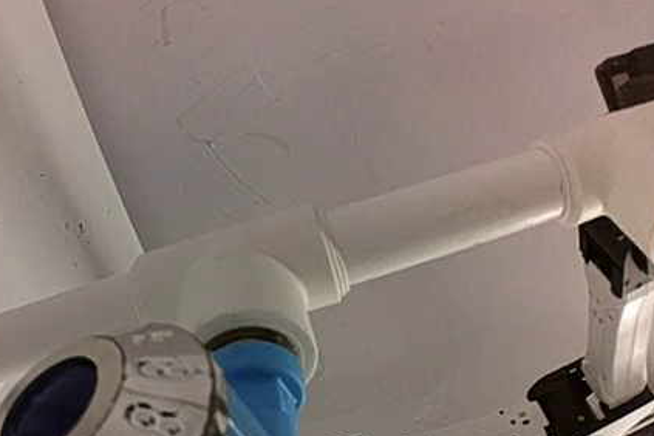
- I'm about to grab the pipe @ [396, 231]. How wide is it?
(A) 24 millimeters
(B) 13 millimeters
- A
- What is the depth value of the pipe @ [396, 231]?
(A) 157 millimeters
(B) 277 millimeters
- A
